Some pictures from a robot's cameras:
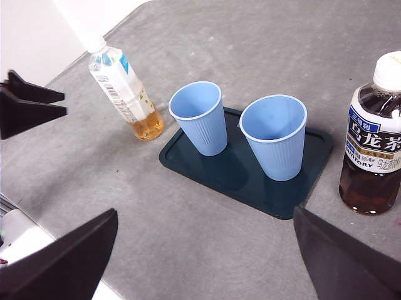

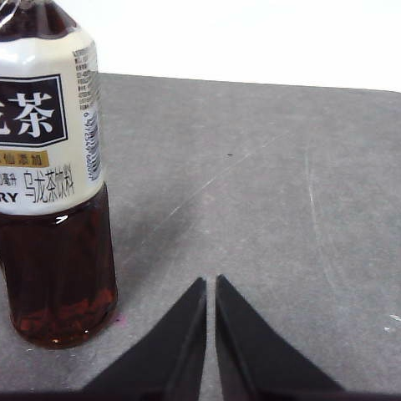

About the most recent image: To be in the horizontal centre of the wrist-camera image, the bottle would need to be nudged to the right.
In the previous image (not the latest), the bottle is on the right.
